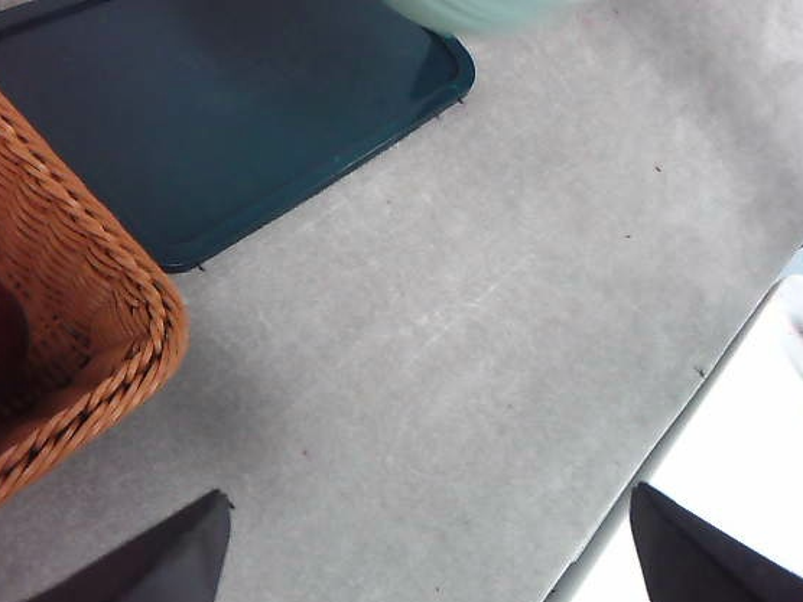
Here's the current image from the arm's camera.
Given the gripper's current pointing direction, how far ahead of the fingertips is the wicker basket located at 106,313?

0.165 m ahead.

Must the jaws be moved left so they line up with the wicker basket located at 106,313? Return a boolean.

True

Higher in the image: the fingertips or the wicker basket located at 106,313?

In the image, the wicker basket located at 106,313 appears higher than the fingertips.

